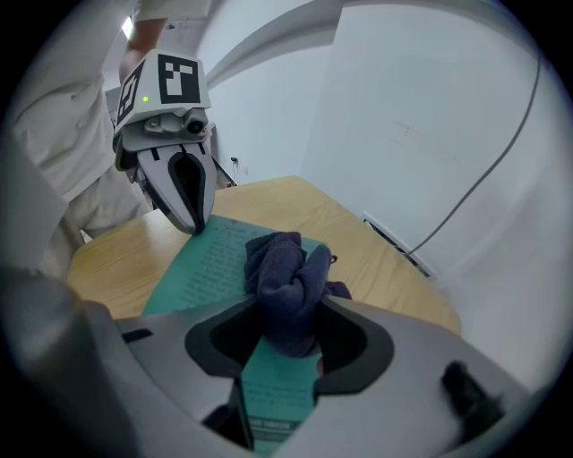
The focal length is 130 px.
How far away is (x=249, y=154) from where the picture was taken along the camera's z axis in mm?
1051

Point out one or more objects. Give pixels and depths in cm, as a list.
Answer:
- book (210, 260): 13.2 cm
- cloth (287, 267): 11.1 cm

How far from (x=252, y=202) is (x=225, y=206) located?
0.180ft

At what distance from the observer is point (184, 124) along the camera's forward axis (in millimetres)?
100

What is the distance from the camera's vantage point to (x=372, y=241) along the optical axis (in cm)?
26.1

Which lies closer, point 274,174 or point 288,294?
point 288,294

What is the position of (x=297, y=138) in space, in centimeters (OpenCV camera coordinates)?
(4.8, -46.5, 62.1)

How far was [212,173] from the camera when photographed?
16.1 centimetres

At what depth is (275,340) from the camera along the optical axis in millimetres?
94

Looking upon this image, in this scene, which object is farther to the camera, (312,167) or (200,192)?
(312,167)

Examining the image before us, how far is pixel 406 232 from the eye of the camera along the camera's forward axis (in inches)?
13.41

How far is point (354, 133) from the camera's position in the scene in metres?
0.360

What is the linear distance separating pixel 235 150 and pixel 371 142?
1347 mm

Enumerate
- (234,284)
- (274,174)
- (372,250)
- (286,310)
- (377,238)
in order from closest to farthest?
1. (286,310)
2. (234,284)
3. (372,250)
4. (377,238)
5. (274,174)

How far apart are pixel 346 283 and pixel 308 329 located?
117 millimetres

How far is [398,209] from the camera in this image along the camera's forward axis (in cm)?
34.2

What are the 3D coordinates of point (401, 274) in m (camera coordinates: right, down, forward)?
(0.223, 0.091, 0.213)

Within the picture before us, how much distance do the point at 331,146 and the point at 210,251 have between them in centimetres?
51.2
